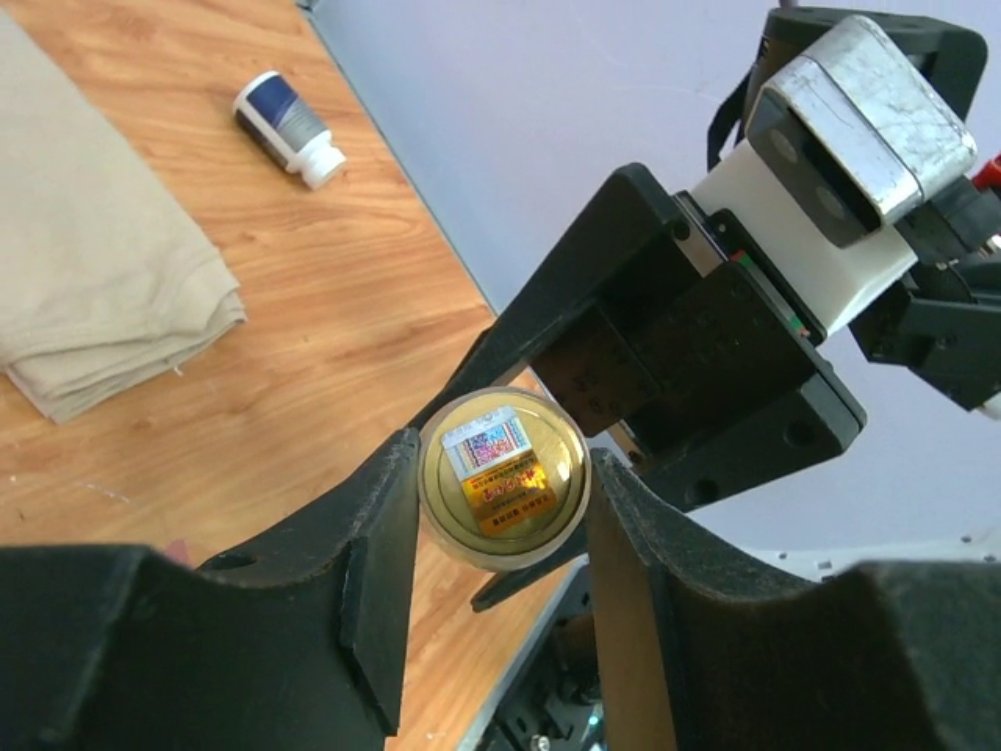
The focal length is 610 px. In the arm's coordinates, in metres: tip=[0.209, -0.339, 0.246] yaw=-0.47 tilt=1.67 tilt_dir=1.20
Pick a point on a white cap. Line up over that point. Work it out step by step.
White cap: pixel (329, 157)
Spot straight below the gripper: (507, 456)
Offset right in the picture ≈ -0.045 m
Offset up in the picture ≈ 0.406 m
Picture right, in the arm's axes = (cos(yaw), sin(yaw)) = (cos(-0.47), sin(-0.47)) = (0.892, -0.453)
Picture up, in the arm's axes = (-sin(yaw), cos(yaw)) = (0.453, 0.892)
Move = offset right * picture right + offset up * picture up = -0.045 * (0.892, -0.453) + 0.406 * (0.453, 0.892) = (0.144, 0.383) m
Target = tip + move = (0.209, -0.339) + (0.144, 0.383) = (0.353, 0.044) m
Distance to move = sqrt(0.144^2 + 0.383^2) = 0.409 m
Lined up before the move (within 0.02 m)? 0.409 >= 0.02, so no
